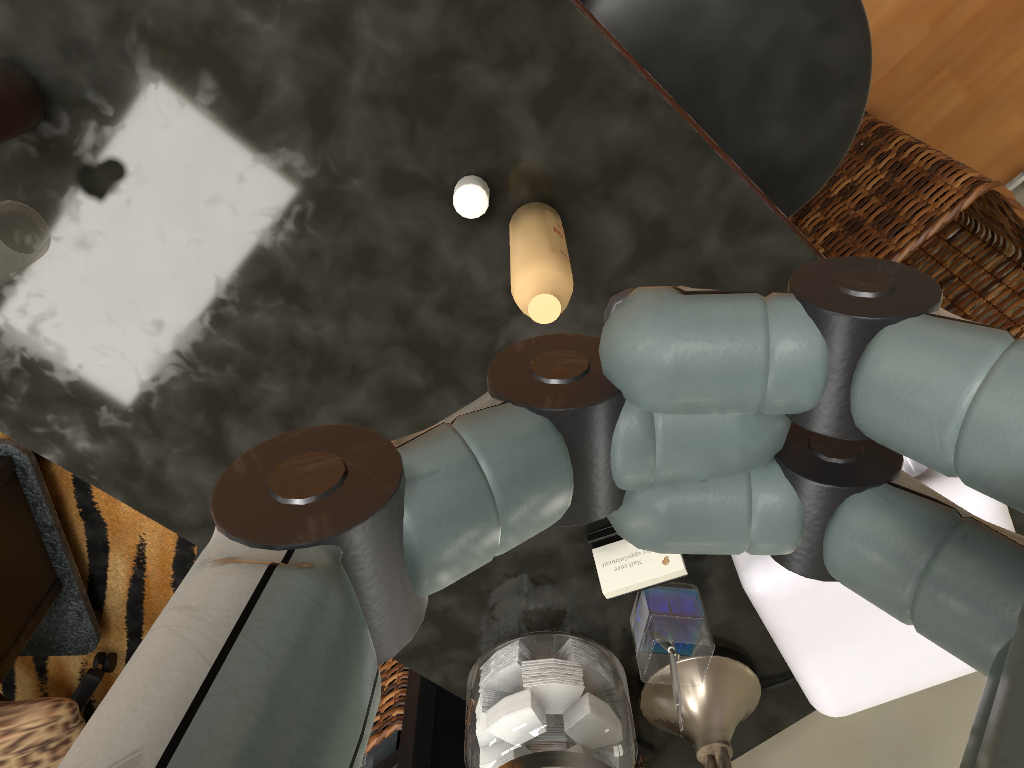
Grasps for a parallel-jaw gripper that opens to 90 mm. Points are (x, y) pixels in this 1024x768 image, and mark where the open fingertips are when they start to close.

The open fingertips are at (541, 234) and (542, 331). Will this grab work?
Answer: Yes

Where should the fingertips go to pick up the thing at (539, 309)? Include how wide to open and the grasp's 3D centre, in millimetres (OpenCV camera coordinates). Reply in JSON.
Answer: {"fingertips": [[481, 296], [602, 268]], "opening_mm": 86, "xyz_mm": [20, -70, 551]}

